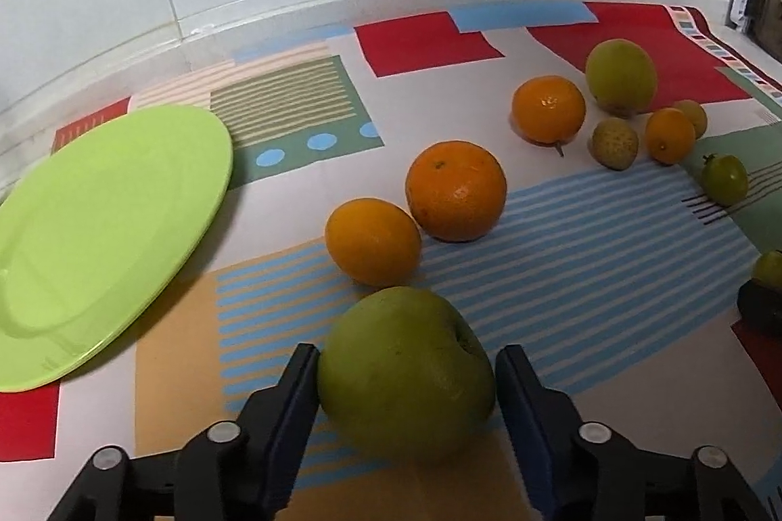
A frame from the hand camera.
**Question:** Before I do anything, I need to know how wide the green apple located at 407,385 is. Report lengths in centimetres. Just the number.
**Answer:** 4.4

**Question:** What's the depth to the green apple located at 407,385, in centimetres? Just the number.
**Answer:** 9.2

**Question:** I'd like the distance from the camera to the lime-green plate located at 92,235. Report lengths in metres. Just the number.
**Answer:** 0.189

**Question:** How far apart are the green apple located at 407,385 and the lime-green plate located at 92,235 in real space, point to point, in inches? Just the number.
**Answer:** 8.3

